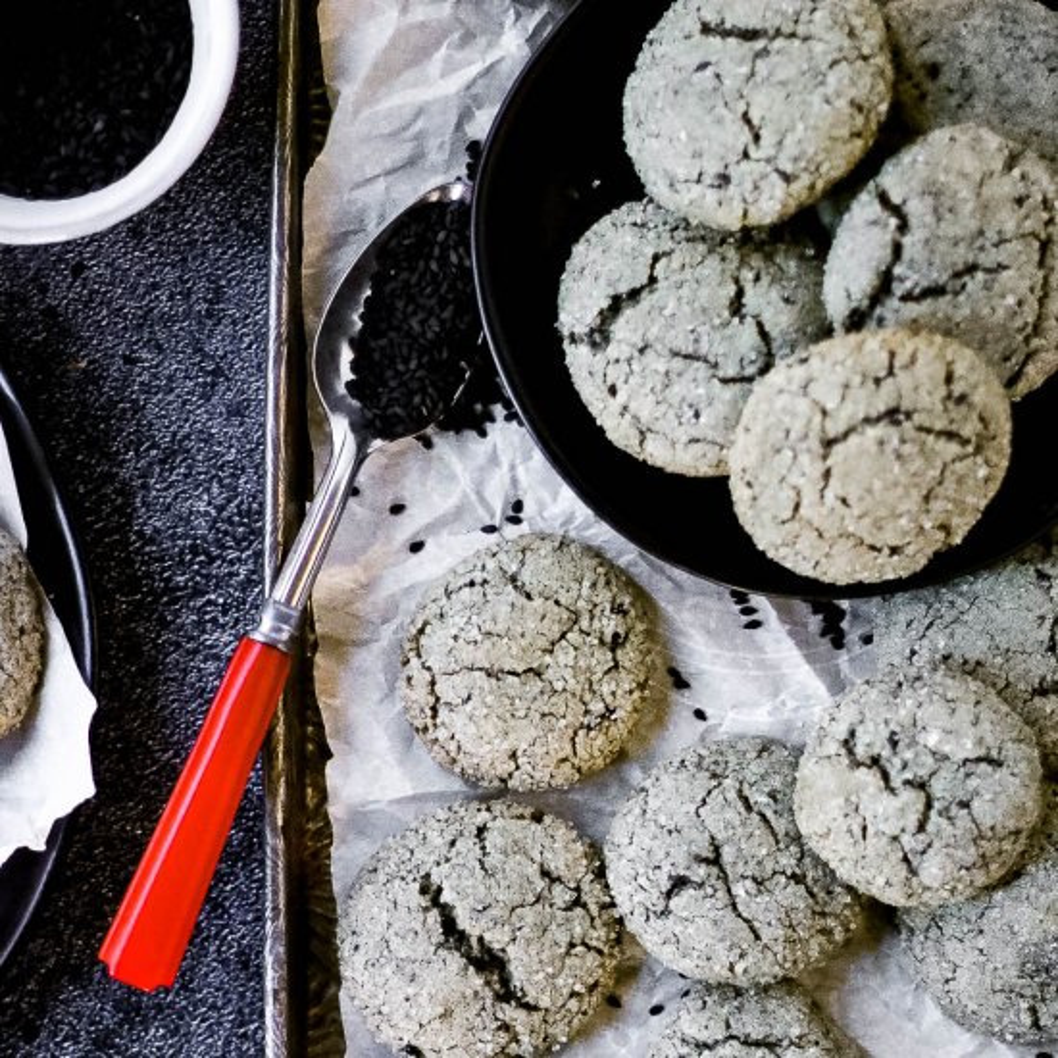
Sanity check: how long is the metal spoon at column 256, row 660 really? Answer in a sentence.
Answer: Measured along its longest side, the metal spoon at column 256, row 660 is about 18.7 centimetres.
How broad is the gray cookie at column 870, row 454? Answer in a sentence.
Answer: The estimated width of the gray cookie at column 870, row 454 is 5.7 centimetres.
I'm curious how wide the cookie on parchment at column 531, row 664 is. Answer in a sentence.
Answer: The breadth of the cookie on parchment at column 531, row 664 is about 5.6 centimetres.
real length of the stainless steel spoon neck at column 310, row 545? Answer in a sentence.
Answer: In the real world, the longest dimension of the stainless steel spoon neck at column 310, row 545 is about 5.0 centimetres.
